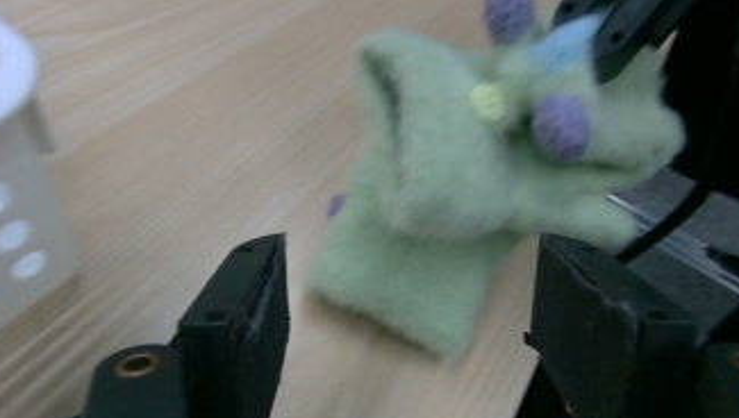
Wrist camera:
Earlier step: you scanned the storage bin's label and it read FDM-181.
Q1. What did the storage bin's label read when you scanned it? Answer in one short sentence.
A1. The storage bin's label read FDM-181.

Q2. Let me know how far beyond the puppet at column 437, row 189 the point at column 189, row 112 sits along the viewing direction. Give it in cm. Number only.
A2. 9.3

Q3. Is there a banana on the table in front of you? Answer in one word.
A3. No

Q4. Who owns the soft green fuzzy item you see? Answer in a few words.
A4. Can't tell from the photo

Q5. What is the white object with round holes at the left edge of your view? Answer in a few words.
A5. A perforated plastic basket or container

